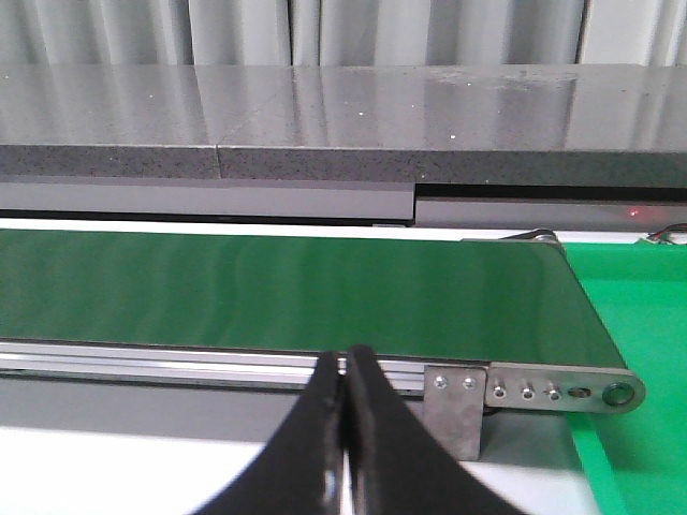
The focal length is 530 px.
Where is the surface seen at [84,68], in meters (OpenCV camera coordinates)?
(-0.532, -0.368, 1.110)

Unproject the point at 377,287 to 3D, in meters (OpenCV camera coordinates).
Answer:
(0.026, 0.029, 0.364)

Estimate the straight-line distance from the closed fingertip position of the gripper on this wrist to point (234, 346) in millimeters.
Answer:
205

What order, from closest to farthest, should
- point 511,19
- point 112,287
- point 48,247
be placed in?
point 112,287 < point 48,247 < point 511,19

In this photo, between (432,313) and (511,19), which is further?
(511,19)

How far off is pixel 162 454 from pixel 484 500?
1.016 feet

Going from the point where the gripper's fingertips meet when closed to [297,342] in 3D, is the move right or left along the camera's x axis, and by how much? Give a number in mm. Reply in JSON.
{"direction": "left", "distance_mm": 28}

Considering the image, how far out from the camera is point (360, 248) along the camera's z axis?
41.5cm

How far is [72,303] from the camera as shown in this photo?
0.354 m

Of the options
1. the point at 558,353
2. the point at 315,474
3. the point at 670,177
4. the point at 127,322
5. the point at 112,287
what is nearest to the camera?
the point at 315,474

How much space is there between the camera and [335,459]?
0.073m

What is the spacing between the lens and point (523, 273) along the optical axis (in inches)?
14.85

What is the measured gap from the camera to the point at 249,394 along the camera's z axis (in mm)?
372

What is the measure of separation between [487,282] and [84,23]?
4.037ft

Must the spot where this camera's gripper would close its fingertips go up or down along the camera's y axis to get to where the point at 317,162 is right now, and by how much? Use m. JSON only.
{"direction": "up", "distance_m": 0.123}

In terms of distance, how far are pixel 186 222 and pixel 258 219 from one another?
0.090m

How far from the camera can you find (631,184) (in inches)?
21.72

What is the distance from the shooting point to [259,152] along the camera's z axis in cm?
58.2

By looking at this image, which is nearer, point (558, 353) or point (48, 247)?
point (558, 353)

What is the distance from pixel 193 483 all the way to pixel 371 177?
0.366m

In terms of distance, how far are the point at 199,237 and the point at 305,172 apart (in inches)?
7.26

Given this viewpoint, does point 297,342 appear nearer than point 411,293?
Yes

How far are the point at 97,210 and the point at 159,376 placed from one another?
400mm

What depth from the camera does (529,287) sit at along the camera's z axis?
1.179ft

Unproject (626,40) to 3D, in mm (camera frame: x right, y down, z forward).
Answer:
(565, -405, 1053)

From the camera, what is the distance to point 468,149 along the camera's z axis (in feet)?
1.831

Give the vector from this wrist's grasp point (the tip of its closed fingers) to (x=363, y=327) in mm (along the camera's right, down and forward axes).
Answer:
(11, 19, 206)
